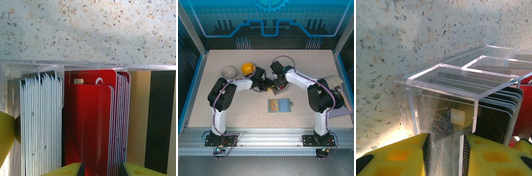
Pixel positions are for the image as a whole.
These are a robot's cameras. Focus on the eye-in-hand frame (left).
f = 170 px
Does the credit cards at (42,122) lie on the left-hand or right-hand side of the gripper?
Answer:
left
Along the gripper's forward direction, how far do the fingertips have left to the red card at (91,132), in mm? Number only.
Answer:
9
